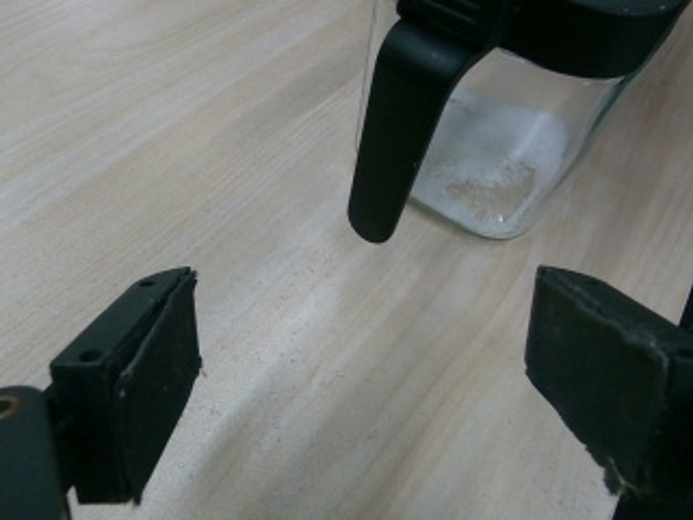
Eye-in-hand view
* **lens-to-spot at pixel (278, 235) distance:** 6.3 inches
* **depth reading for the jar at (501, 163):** 5.6 inches
